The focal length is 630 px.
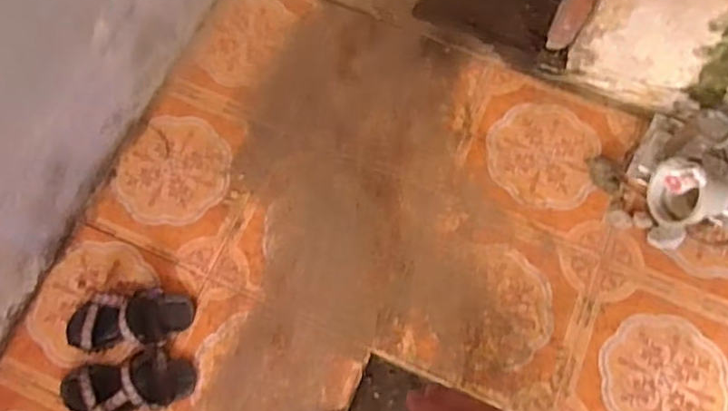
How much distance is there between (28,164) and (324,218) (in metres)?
0.632

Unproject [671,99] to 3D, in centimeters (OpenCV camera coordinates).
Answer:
(73.3, -25.3, 154.3)

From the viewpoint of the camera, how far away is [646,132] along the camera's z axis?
5.220 ft

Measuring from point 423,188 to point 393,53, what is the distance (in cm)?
38.1

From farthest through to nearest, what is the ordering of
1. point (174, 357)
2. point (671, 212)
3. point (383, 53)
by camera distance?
1. point (383, 53)
2. point (671, 212)
3. point (174, 357)

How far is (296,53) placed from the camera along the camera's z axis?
1.653 meters

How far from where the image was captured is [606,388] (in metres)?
1.376

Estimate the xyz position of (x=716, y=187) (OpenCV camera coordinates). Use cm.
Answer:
(82.6, -4.2, 151.8)

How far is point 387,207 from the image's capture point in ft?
4.935

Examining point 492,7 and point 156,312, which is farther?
point 492,7

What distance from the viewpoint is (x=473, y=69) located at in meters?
1.646

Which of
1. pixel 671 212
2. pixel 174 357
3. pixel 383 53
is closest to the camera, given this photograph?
pixel 174 357

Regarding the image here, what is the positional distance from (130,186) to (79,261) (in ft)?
0.679

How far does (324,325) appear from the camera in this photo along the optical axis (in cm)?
140.9

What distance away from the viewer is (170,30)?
151.7cm

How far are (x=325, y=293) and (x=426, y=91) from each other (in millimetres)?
576

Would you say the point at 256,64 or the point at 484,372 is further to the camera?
the point at 256,64

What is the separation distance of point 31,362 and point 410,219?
886mm

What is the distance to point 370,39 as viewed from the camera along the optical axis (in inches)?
65.89

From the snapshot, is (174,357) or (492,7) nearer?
(174,357)

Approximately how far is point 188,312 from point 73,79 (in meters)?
0.537

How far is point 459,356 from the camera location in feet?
4.502

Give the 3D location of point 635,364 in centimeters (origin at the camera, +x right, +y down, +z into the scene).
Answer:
(58.4, 34.2, 138.8)
